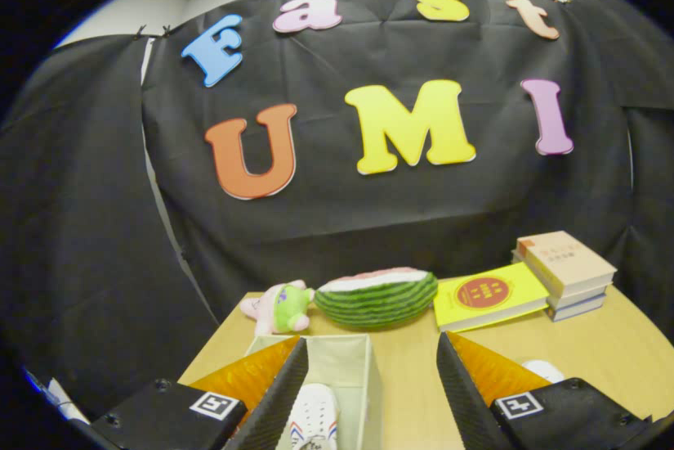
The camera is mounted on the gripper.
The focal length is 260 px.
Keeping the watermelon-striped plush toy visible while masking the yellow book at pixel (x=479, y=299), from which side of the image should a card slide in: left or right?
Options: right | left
right
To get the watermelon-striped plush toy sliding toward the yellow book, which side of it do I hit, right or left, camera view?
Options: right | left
left
